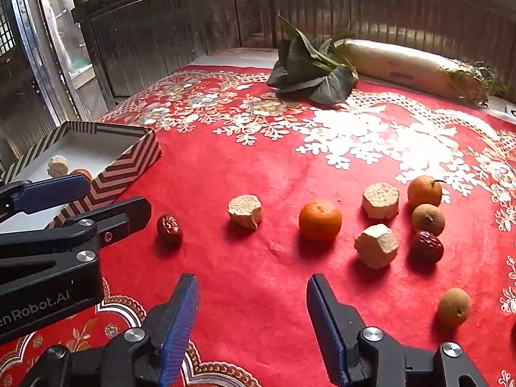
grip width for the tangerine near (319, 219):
0.031m
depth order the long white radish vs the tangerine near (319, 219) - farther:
The long white radish
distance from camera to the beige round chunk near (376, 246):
0.166m
